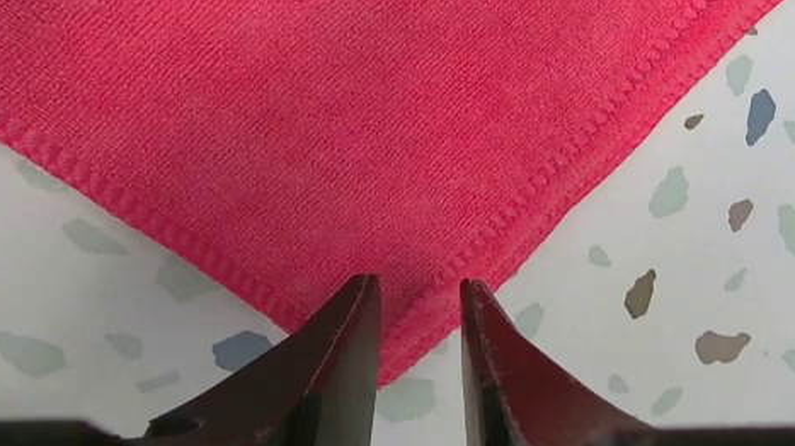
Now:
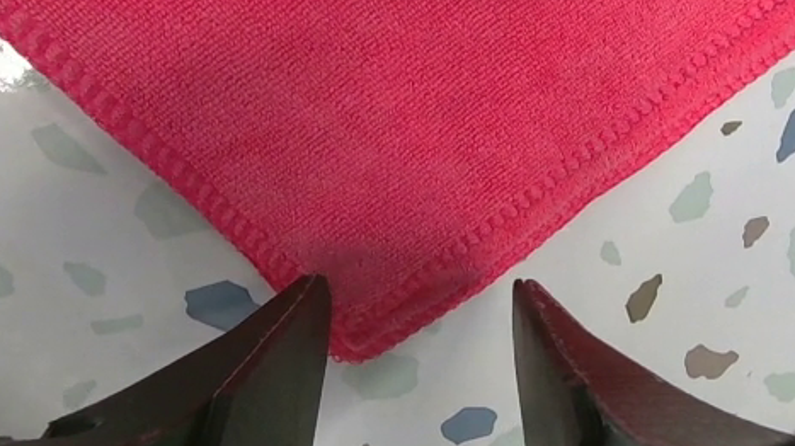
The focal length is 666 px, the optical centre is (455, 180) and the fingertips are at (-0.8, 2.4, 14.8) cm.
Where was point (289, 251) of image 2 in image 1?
[295, 300]
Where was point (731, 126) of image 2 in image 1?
[693, 120]
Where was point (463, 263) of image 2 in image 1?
[455, 285]
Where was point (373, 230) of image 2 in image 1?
[366, 267]
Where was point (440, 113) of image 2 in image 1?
[406, 155]
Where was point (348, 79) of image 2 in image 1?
[318, 139]
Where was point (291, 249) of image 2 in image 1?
[296, 297]
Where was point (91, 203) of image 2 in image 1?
[119, 280]
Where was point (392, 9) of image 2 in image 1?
[346, 72]
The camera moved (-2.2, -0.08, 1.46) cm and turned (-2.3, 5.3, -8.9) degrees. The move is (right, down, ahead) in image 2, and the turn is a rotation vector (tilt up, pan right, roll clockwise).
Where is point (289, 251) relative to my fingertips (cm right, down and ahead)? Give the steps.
Match in image 1: (295, 300)
Lens distortion: small
With the camera's turn undone = (295, 300) rotated by (2.3, -5.3, 8.9) degrees = (214, 244)
Shift in x = 214 − 289 = -75 px
Pixels from centre = 214 − 455 = -241 px
Depth = (focal length × move right − pixels from centre × move ahead) / shift = (666 × (-2.2) − (-241) × 1.46) / (-75) = (-1465.2 − (-351.86)) / (-75) = -1113.34 / (-75) = 14.8 cm
Right of the camera = (x − centre x) × depth / focal length = (289 − 455) × 14.8 / 666 = -3.7 cm
Down from the camera = (y − centre y) × depth / focal length = (251 − 180) × 14.8 / 666 = 1.6 cm
From the fingertips = (right, down, depth) − fingertips = (-3.7, 1.6, 14.8) − (-0.8, 2.4, 14.8) = (-2.9, -0.8, 0.0) cm
If I closed now, would that point be between the fingertips? maybe
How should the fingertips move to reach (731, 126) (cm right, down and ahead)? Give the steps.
Match in image 1: (693, 120)
Lens distortion: small
With the camera's turn undone = (693, 120) rotated by (2.3, -5.3, 8.9) degrees = (635, 127)
Shift in x = 635 − 731 = -96 px
Pixels from centre = 635 − 455 = 180 px
Depth = (focal length × move right − pixels from centre × move ahead) / shift = (666 × (-2.2) − 180 × 1.46) / (-96) = (-1465.2 − 262.8) / (-96) = -1728 / (-96) = 18.0 cm
Right of the camera = (x − centre x) × depth / focal length = (731 − 455) × 18.0 / 666 = 7.5 cm
Down from the camera = (y − centre y) × depth / focal length = (126 − 180) × 18.0 / 666 = -1.5 cm
From the fingertips = (right, down, depth) − fingertips = (7.5, -1.5, 18.0) − (-0.8, 2.4, 14.8) = (8.3, -3.9, 3.2) cm
If I closed now, would that point be between the fingertips? no
